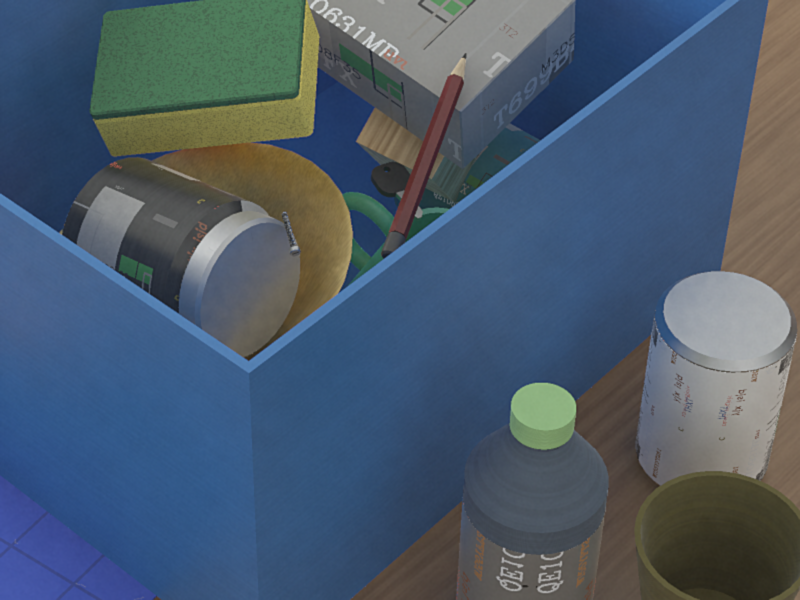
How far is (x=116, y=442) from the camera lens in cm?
100.5

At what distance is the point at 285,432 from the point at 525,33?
29.8cm

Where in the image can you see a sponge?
[205, 75]

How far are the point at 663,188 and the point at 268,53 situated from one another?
9.04 inches

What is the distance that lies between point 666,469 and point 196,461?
0.937 feet

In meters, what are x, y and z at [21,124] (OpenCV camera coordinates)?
(-0.211, -0.098, 1.149)

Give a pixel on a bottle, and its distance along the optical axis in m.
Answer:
[532, 505], 0.959 m

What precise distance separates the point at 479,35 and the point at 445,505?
254 millimetres

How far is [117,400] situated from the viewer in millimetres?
980

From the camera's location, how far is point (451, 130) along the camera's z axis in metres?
1.11

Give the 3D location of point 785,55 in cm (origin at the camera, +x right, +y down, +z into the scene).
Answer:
(26.4, -16.8, 141.4)

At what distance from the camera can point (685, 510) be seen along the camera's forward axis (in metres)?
1.04

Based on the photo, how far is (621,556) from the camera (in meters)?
1.10

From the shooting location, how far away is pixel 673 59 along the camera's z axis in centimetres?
105.6

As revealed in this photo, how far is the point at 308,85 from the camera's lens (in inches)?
42.44

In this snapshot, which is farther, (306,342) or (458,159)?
(458,159)

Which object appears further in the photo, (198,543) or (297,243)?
(297,243)

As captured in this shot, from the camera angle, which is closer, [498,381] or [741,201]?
[498,381]

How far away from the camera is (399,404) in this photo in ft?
3.30
